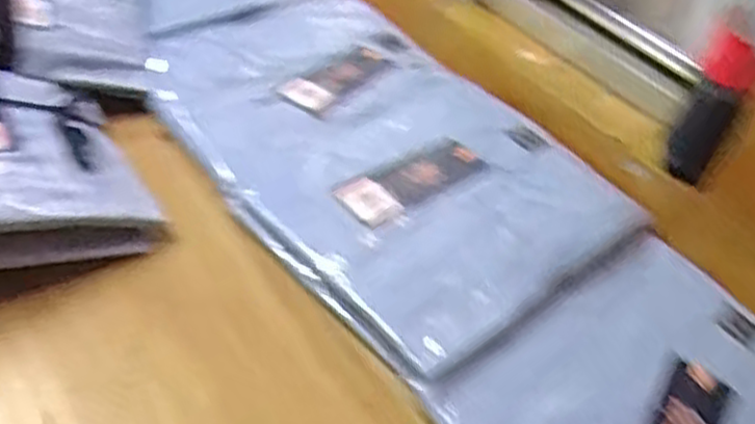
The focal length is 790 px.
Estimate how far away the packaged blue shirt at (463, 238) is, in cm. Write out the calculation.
Edges: (236, 90), (499, 334)
Actual size ≈ 27.0 cm
Size in pixels = sqrt((499 - 236)^2 + (334 - 90)^2) = 359 px
Depth = focal length * actual size / size in pixels = 790 * 27.0 / 359 = 59.4 cm
